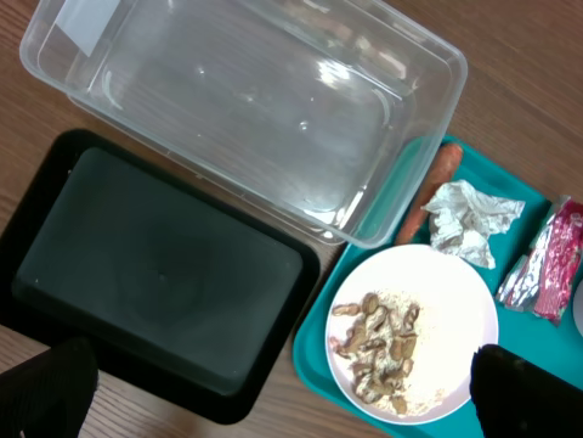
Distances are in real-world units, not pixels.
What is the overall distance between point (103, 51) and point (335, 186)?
264 mm

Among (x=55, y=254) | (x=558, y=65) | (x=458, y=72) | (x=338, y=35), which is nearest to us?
(x=458, y=72)

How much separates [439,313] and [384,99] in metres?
0.234

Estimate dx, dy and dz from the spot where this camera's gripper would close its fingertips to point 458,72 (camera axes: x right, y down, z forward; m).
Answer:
(0.140, -0.154, 0.230)

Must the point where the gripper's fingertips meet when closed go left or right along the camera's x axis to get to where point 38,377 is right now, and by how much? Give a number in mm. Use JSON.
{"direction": "left", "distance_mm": 45}

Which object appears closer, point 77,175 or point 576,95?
point 77,175

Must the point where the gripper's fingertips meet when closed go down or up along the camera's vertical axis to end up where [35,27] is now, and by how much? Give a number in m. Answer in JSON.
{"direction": "up", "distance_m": 0.174}

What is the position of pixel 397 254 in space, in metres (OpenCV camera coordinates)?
(0.108, 0.036, 0.402)

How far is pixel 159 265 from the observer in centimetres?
38.9

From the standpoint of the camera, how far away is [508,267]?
0.441 meters

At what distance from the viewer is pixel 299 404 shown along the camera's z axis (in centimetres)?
40.7

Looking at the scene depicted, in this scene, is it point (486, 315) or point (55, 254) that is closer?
point (55, 254)

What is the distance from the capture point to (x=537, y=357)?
1.466ft

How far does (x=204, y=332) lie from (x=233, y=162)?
0.569ft

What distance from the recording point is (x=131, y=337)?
384 millimetres

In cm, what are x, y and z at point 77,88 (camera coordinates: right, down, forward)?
(-20.4, -12.5, 37.1)

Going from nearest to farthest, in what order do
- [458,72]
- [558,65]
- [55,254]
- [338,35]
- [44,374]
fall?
[44,374] → [458,72] → [55,254] → [338,35] → [558,65]

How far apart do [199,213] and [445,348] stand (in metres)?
0.295

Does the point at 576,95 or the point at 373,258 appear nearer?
the point at 373,258

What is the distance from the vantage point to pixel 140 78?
0.388m

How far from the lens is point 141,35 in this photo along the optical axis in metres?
0.389

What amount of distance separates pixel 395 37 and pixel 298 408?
36.6 centimetres

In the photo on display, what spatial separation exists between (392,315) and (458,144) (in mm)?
189

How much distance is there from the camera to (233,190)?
0.400 meters

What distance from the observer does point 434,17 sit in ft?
1.429

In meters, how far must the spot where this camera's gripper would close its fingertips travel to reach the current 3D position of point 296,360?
0.322

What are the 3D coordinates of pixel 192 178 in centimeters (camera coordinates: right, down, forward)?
(-9.9, -4.1, 39.5)
